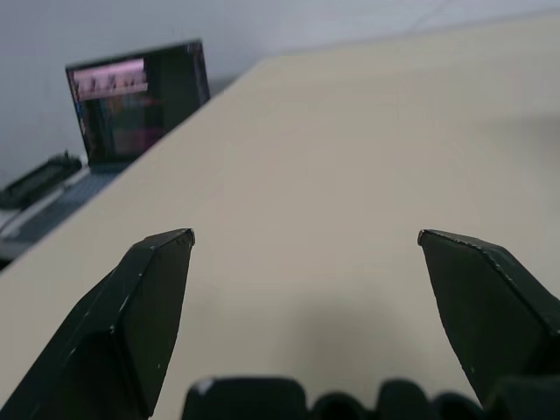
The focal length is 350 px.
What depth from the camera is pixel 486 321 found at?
0.239 feet

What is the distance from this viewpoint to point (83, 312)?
62 millimetres

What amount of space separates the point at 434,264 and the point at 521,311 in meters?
0.033

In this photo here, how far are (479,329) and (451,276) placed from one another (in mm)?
15

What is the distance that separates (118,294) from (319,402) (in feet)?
0.135

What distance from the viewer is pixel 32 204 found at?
73.6cm

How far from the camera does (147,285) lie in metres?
0.070

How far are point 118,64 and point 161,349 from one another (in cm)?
84.0

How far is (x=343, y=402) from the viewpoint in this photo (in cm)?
5.9

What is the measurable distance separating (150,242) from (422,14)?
777mm

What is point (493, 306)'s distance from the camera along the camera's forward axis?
0.070 metres

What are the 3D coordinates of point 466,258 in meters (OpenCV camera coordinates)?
(0.044, 0.011, 0.080)

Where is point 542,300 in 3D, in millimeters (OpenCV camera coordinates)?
(49, 17, 63)

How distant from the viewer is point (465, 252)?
0.266ft

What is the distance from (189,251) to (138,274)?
3.3 centimetres

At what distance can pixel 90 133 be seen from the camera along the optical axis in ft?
2.794

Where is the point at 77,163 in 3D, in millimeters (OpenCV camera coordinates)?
(-484, -115, 816)

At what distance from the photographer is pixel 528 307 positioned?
63 millimetres
